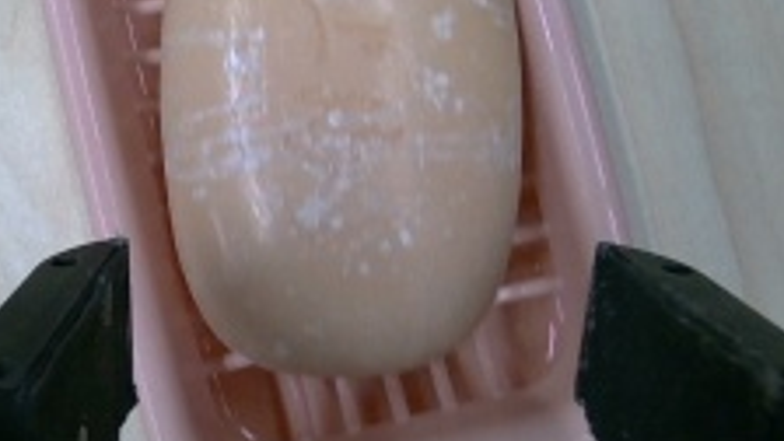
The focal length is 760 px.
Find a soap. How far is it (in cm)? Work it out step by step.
Pixel: (344, 92)
Endpoints: (162, 127), (518, 68)
Size in pixels = √((518 - 162)² + (127 - 68)²) = 361 px
Physical size ≈ 5.4 cm
Depth = focal length · physical size / size in pixels = 760 · 5.4 / 361 = 11.4 cm
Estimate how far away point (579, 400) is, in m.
0.110
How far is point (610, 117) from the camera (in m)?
0.152
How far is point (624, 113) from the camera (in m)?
0.152
